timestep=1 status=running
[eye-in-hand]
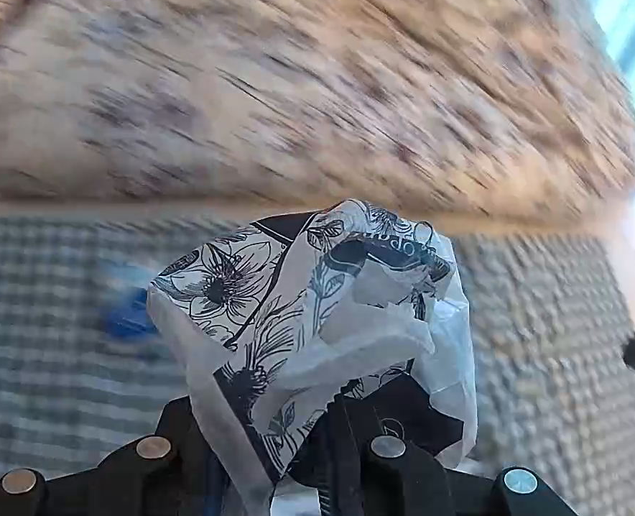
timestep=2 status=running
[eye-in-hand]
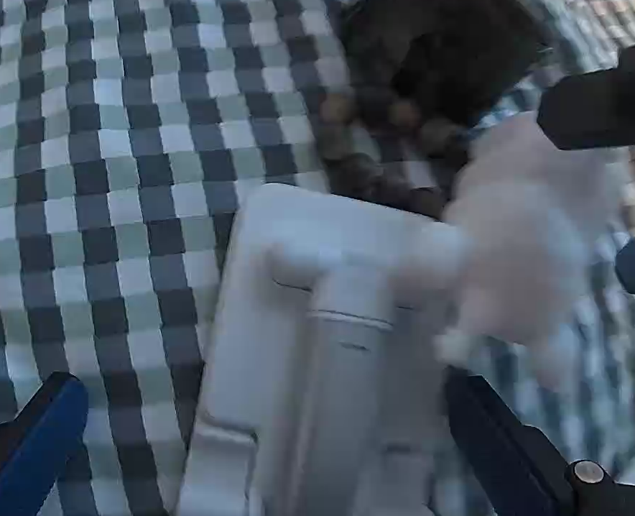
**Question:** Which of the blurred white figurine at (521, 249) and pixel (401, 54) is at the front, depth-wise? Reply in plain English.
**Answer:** Looking at the blurred white figurine at (521, 249) and pixel (401, 54), the camera sits closer to the blurred white figurine at (521, 249).

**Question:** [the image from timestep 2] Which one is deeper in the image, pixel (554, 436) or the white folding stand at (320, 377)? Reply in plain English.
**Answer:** Of the white folding stand at (320, 377) and pixel (554, 436), the one farther from the camera is pixel (554, 436).

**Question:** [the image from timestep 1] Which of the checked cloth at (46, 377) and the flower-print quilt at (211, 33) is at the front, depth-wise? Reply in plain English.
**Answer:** Checking the checked cloth at (46, 377) against the flower-print quilt at (211, 33), the one with less depth is the checked cloth.

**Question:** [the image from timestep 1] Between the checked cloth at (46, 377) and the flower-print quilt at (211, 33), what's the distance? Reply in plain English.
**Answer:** The checked cloth at (46, 377) and the flower-print quilt at (211, 33) sit about 0.397 m from each other.

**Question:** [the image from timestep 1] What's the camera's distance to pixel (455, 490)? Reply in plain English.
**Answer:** The camera is separated from pixel (455, 490) by 0.073 m.

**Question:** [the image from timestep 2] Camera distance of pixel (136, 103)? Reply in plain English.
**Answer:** The depth of pixel (136, 103) is 0.120 m.

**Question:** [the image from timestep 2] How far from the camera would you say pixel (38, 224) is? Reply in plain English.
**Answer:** From where the picture was taken, pixel (38, 224) is about 0.104 m away.

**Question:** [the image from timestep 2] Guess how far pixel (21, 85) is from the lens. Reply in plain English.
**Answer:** The range from the camera to pixel (21, 85) is 0.112 m.

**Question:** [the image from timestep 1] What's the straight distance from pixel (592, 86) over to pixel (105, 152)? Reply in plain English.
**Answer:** A straight line from pixel (592, 86) to pixel (105, 152) would be 0.625 m long.

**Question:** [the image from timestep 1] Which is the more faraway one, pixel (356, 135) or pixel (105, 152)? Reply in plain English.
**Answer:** Of pixel (356, 135) and pixel (105, 152), the one with the larger depth is pixel (356, 135).

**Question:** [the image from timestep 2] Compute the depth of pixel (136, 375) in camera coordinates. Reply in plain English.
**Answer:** The camera sees pixel (136, 375) at a depth of 0.103 m.

